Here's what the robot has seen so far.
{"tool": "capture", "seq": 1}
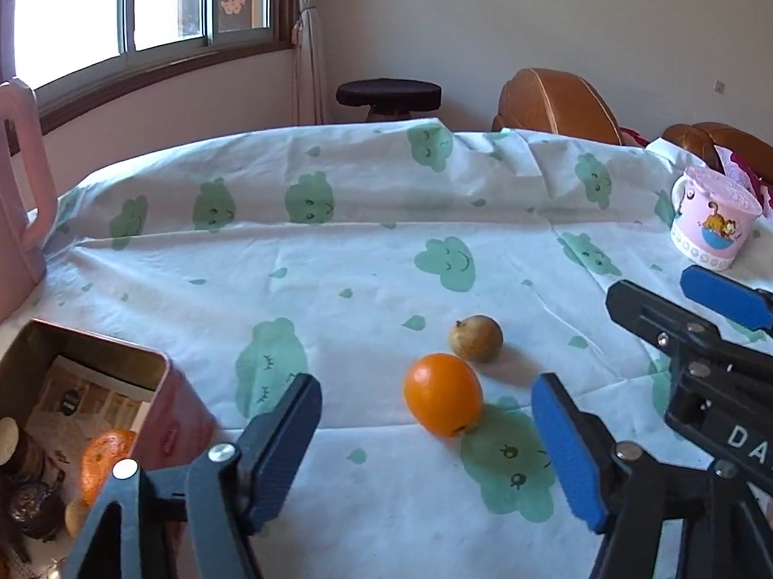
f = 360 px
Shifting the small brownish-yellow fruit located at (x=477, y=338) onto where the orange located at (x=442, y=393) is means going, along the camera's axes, 2cm left, 2cm down and 4cm back.
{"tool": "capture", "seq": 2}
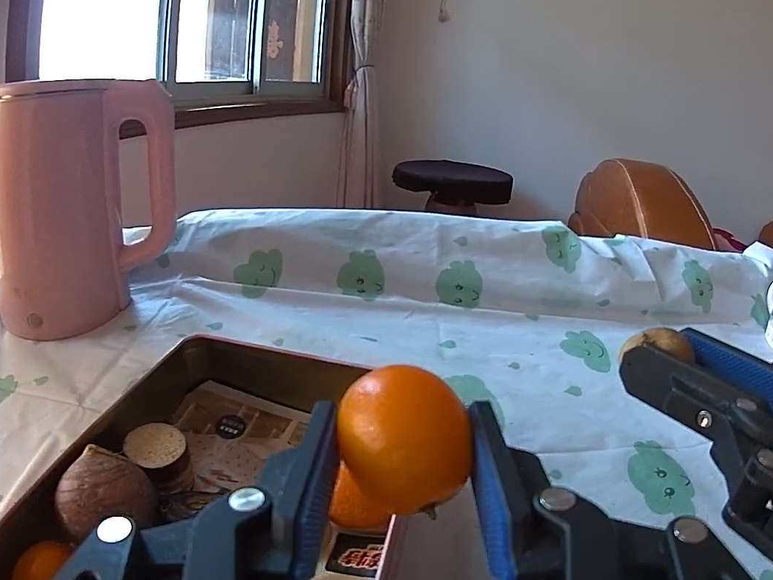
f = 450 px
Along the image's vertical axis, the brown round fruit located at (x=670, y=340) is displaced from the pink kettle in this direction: down.
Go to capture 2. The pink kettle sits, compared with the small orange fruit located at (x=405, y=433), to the left in the photo.
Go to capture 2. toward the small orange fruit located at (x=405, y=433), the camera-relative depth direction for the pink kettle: closer
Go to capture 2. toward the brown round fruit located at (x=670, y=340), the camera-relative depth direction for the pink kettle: closer
